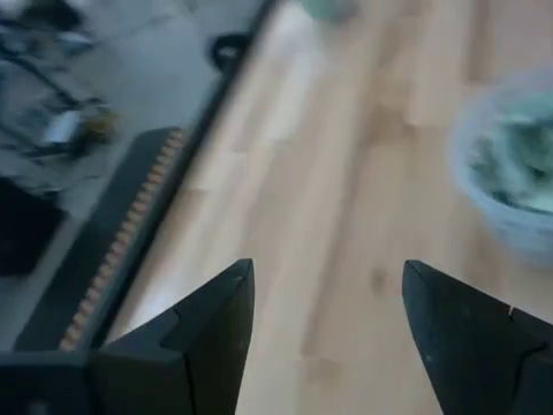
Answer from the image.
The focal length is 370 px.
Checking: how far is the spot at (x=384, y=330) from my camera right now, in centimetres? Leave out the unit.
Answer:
25.8
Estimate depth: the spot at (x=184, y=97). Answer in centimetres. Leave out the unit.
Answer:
236.1
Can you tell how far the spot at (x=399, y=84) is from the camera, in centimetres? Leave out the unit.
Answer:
37.7
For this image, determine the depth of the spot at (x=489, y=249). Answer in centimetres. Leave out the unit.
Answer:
25.0
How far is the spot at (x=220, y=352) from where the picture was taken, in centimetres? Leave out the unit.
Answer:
7.4
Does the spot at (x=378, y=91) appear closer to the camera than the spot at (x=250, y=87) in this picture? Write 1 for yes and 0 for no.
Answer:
1
